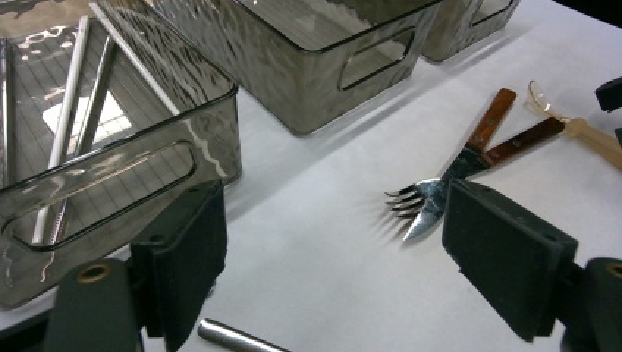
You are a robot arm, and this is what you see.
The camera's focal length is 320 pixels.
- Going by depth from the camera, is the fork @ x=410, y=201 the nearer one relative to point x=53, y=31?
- yes
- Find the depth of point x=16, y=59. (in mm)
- Looks like 274 mm.
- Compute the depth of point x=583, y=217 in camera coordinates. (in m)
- Close to 0.23 m.
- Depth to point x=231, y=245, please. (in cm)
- Roughly 20 cm.
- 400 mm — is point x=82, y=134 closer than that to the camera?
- yes
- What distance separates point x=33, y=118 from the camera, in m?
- Its depth is about 0.24 m.
